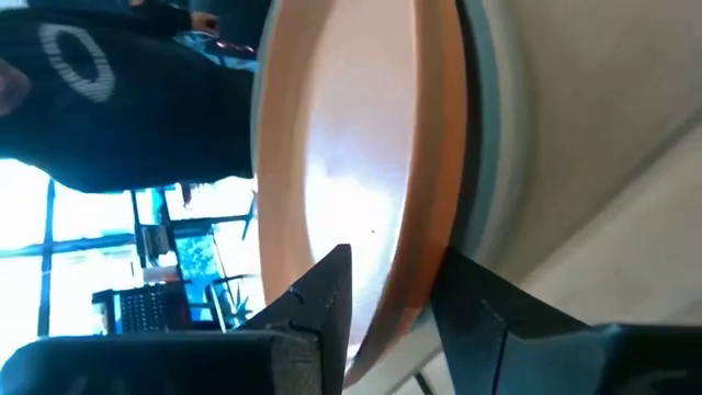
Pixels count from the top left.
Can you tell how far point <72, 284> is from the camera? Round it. 2.73 metres.
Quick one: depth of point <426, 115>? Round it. 0.08 metres.
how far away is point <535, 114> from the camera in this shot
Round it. 0.27 metres.
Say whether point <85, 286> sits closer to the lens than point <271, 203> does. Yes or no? No.
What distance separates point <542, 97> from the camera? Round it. 0.26 metres.
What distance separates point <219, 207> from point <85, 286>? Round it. 1.25 metres.
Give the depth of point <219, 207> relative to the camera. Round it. 3.55 metres.
